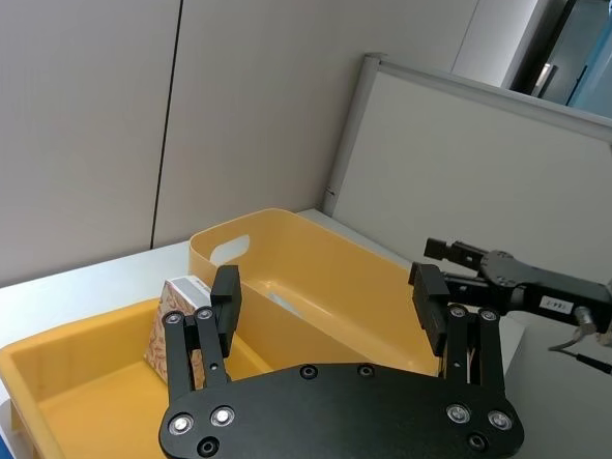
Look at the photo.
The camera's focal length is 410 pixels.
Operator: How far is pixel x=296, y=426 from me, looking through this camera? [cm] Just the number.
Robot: 10.0
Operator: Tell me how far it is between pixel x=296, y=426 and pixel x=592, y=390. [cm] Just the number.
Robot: 78.4
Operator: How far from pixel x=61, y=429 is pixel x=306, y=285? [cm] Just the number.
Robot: 34.9
